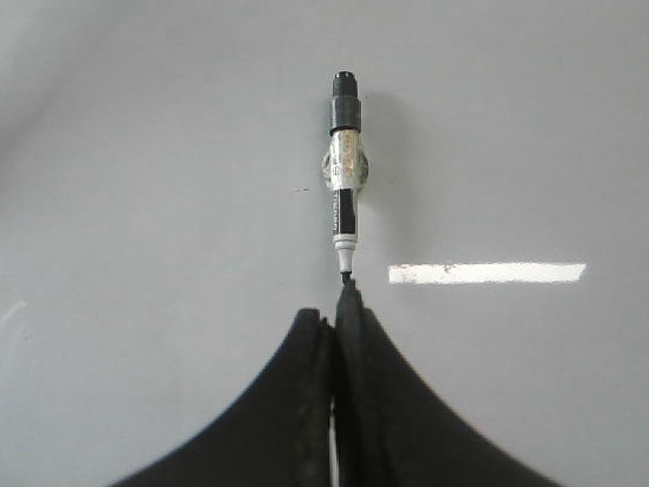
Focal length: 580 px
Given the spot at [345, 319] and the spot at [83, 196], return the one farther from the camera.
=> spot at [83, 196]
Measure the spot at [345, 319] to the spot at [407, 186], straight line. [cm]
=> 27.1
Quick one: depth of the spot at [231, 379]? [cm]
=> 36.6
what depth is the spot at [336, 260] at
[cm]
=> 37.3
